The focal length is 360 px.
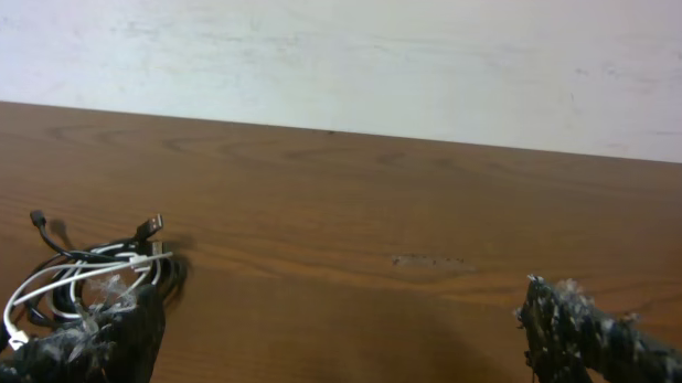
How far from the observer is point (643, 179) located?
52.6 cm

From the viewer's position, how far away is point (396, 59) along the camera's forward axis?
550mm

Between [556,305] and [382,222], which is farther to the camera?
[382,222]

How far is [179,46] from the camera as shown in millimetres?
570

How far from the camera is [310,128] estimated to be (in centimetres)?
61.7

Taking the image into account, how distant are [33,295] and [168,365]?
0.132m

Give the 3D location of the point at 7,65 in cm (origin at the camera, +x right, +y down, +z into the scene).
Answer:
(-58.9, -22.2, 61.9)

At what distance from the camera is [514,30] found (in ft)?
1.698

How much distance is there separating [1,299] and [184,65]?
420mm

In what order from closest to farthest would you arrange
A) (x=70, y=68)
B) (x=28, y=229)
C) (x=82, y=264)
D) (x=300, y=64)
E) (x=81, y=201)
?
(x=82, y=264), (x=28, y=229), (x=81, y=201), (x=300, y=64), (x=70, y=68)

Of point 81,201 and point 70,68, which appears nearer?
point 81,201

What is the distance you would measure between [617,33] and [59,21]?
0.852 metres

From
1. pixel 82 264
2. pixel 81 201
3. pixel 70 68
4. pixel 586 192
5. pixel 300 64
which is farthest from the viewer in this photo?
pixel 70 68

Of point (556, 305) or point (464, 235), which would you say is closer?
point (556, 305)

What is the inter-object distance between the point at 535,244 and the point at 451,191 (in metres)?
0.121

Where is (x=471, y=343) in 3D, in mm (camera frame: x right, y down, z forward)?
(102, 119, 279)

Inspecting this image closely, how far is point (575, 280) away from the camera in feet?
1.125

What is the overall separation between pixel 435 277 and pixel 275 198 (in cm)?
20.8

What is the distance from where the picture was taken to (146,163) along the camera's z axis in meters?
0.490

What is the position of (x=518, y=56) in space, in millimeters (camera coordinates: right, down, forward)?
(264, -200, 534)

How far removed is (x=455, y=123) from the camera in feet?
1.939

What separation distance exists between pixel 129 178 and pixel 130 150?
88 mm

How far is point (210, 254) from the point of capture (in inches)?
13.66
